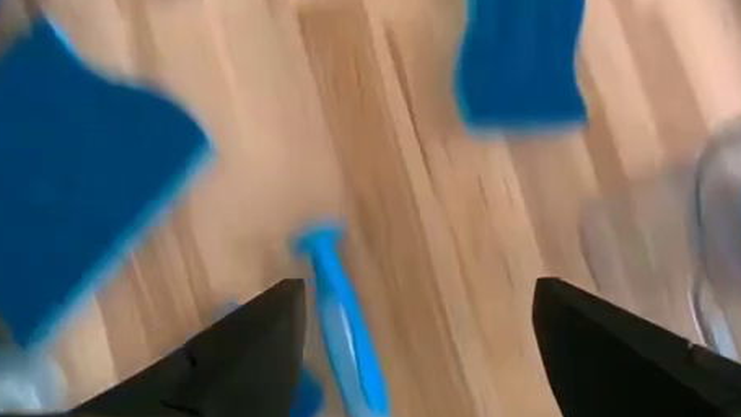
How far to the side of the end effector does the blue-handled brush at 354,346 lie?
Left: 2.3 cm.
Based on the wrist camera, what up or down move of the end effector aligns it with the blue-handled brush at 354,346?
Down: 9.8 cm.
how far forward must the claw go to be level with the blue-handled brush at 354,346
12.3 cm.
